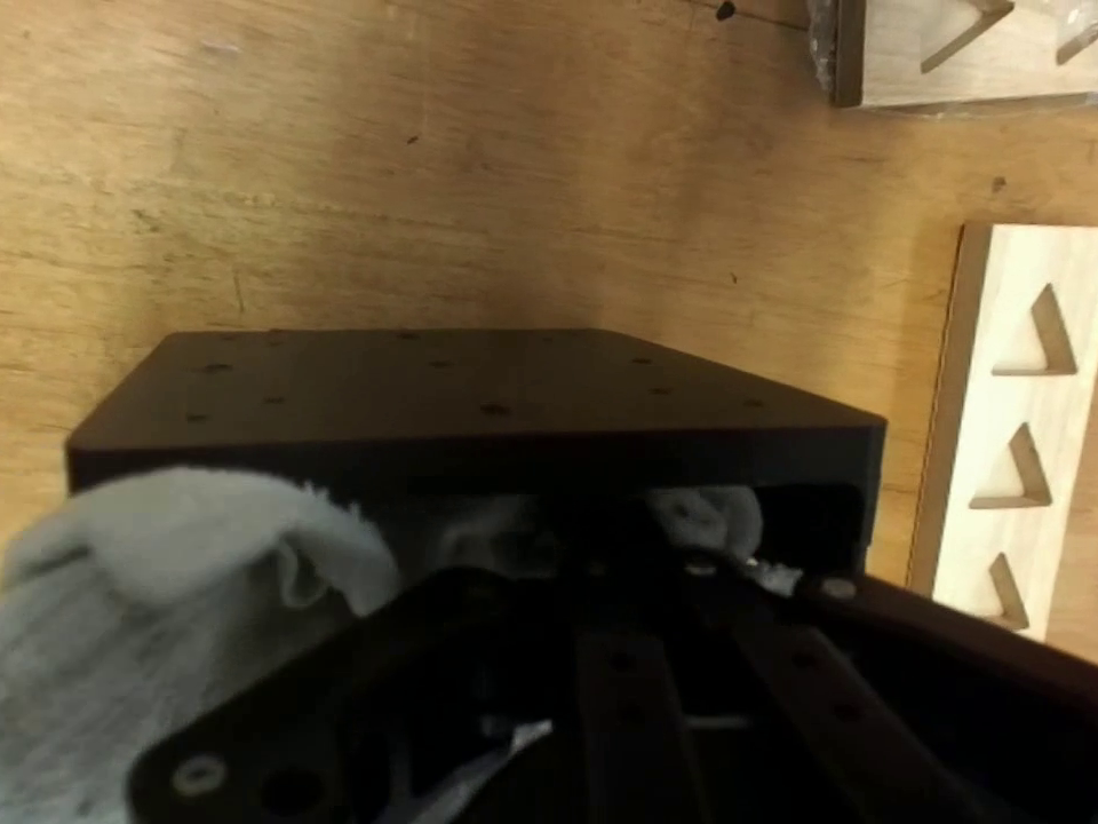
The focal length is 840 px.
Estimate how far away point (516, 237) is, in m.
0.259
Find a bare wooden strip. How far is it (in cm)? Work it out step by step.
Location: (1026, 422)
Edge pixels: (936, 409), (1085, 436)
Size in the image = √((1085 − 936)² + (436 − 409)²) = 151 px
True size ≈ 5.7 cm
Distance = focal length × true size / size in the image = 840 × 5.7 / 151 = 31.7 cm
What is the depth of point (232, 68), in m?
0.233
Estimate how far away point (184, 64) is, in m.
0.231
